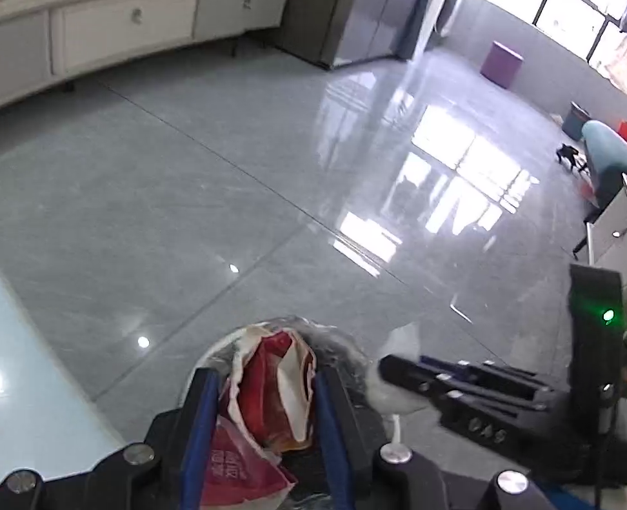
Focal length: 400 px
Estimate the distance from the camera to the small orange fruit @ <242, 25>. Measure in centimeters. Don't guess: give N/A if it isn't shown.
N/A
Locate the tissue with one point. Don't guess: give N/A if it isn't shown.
<406, 340>
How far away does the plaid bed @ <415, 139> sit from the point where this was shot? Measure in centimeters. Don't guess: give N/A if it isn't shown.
N/A
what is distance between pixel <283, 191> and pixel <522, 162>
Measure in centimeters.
Around 157.0 centimetres.
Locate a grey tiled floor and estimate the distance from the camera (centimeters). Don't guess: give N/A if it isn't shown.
<176, 203>, 93.4 centimetres
